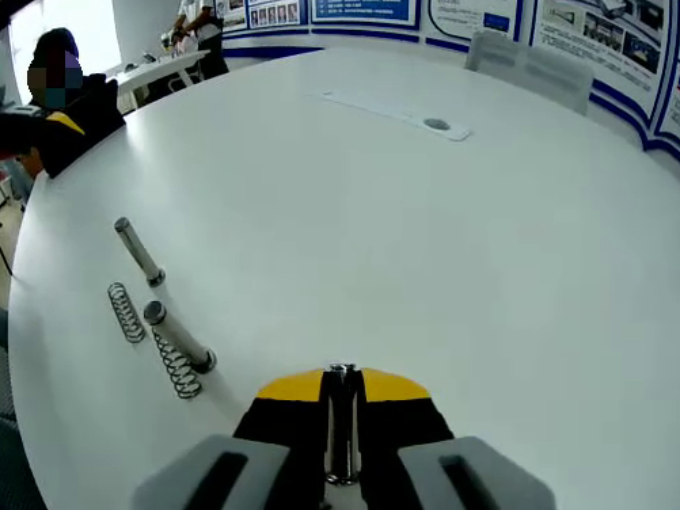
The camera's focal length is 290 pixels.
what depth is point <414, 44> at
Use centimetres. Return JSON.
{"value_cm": 172.4}

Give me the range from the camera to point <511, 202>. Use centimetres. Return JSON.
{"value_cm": 24.2}

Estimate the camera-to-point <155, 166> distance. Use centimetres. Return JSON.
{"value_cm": 31.1}

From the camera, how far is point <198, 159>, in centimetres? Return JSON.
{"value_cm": 31.1}

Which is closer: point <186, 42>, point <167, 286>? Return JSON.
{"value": "point <167, 286>"}

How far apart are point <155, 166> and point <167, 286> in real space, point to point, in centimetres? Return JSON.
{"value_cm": 22.3}

